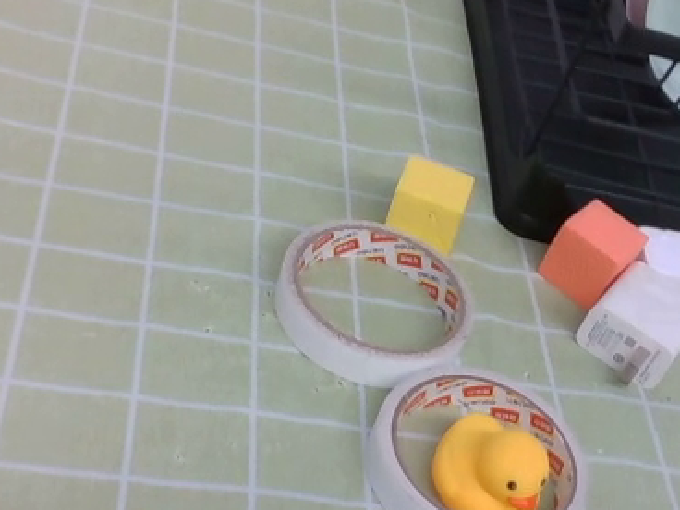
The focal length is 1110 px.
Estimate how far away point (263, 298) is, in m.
0.513
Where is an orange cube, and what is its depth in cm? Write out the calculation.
Position in the image: (599, 244)
Edges: (561, 289), (620, 216)
Size in pixels = sqrt((620 - 561)^2 + (289 - 216)^2) = 94 px
Actual size ≈ 4.9 cm
Distance from the camera = focal length * actual size / size in pixels = 1110 * 4.9 / 94 = 57.9 cm
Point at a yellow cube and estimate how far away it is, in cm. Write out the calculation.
Position in the image: (431, 200)
Edges: (417, 237), (443, 166)
Size in pixels = sqrt((443 - 417)^2 + (237 - 166)^2) = 76 px
Actual size ≈ 3.8 cm
Distance from the camera = focal length * actual size / size in pixels = 1110 * 3.8 / 76 = 55.5 cm
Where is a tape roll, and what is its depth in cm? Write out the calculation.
Position in the image: (357, 361)
Edges: (284, 267), (463, 345)
Size in pixels = sqrt((463 - 284)^2 + (345 - 267)^2) = 195 px
Actual size ≈ 8.9 cm
Distance from the camera = focal length * actual size / size in pixels = 1110 * 8.9 / 195 = 50.7 cm
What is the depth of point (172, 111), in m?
0.588
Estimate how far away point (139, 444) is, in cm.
43.6
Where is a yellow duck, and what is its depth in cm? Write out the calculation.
Position in the image: (488, 466)
Edges: (437, 450), (540, 495)
Size in pixels = sqrt((540 - 437)^2 + (495 - 450)^2) = 112 px
Actual size ≈ 4.8 cm
Distance from the camera = focal length * actual size / size in pixels = 1110 * 4.8 / 112 = 47.6 cm
